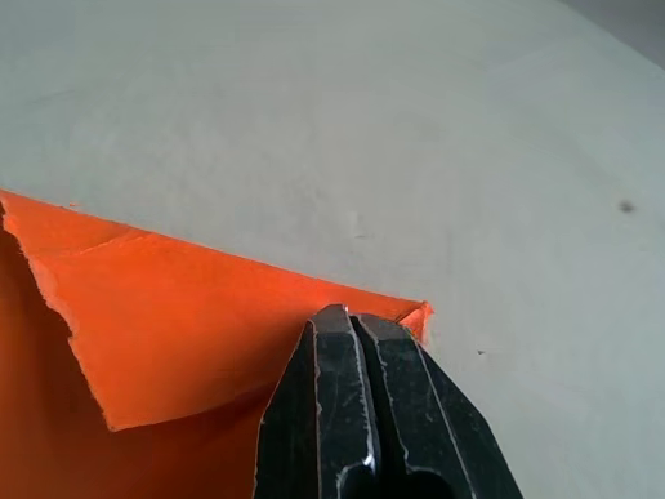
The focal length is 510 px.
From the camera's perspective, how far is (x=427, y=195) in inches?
5.34

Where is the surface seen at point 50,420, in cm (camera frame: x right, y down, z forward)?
(-5.1, 3.1, 8.8)

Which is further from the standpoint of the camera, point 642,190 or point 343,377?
point 642,190

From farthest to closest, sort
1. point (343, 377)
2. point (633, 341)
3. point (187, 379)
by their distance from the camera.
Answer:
point (633, 341), point (187, 379), point (343, 377)

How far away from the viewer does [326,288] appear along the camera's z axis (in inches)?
4.55

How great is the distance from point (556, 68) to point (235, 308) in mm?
136

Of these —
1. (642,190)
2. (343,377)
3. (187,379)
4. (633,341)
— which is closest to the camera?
(343,377)

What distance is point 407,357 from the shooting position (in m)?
0.07

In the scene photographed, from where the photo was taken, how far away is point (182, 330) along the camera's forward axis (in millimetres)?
100

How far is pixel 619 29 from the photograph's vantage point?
18.8 cm

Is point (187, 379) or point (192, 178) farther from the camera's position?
point (192, 178)

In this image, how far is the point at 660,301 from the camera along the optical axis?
0.405ft

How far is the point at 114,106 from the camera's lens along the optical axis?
145 mm

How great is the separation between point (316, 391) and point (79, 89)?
0.13 m

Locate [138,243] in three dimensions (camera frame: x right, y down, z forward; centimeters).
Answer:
(-4.4, -0.1, 11.3)

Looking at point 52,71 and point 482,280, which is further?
point 52,71

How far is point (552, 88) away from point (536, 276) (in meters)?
0.07

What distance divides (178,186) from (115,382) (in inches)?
2.21

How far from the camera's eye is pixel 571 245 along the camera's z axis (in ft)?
0.43

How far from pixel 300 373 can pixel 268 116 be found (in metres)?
0.10

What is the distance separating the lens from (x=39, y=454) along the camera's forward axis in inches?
3.35

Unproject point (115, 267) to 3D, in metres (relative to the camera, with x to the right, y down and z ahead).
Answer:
(-0.047, 0.004, 0.107)

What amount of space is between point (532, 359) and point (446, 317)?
0.02 m
